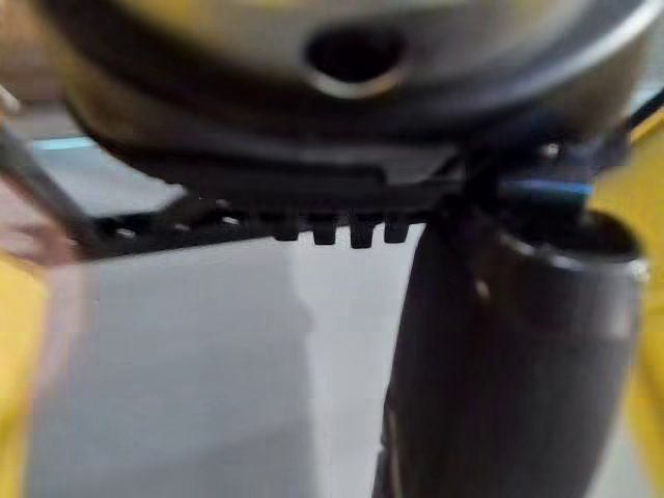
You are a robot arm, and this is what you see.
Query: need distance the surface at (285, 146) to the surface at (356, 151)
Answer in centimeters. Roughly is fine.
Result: 1cm.
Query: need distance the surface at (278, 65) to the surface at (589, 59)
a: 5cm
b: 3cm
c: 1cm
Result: a
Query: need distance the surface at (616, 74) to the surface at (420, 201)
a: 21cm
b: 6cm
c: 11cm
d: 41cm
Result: b
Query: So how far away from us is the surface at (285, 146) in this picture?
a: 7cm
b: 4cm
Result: b
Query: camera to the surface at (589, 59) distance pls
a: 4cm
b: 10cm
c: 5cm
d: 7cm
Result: c
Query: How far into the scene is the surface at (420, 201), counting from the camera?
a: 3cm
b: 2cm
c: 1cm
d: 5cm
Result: d
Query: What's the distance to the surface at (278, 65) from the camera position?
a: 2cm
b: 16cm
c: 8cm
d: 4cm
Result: d
